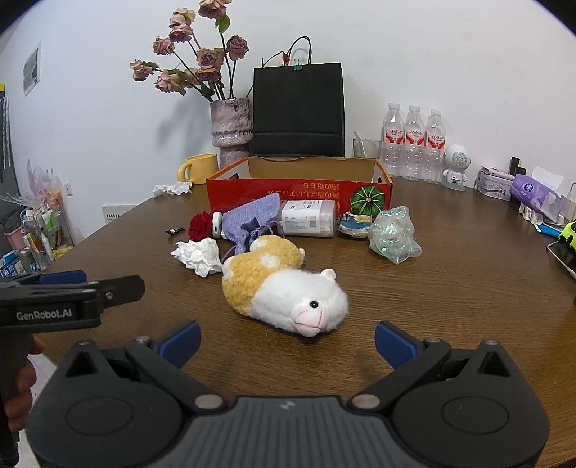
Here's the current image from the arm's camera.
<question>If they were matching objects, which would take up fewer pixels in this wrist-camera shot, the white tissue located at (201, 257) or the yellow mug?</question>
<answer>the yellow mug</answer>
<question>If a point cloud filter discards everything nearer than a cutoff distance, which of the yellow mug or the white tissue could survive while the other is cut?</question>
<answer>the yellow mug</answer>
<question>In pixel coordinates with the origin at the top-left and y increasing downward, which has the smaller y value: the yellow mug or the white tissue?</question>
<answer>the yellow mug</answer>
